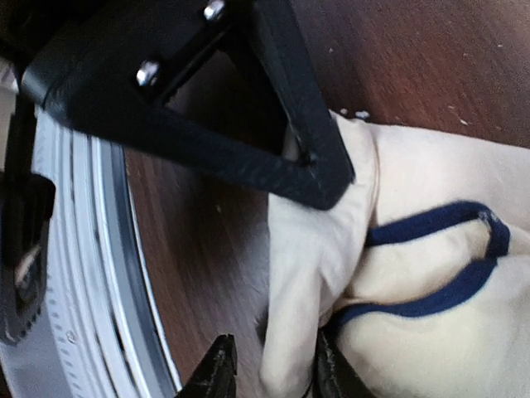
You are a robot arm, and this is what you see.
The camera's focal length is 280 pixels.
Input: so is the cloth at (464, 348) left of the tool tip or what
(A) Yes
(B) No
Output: (B)
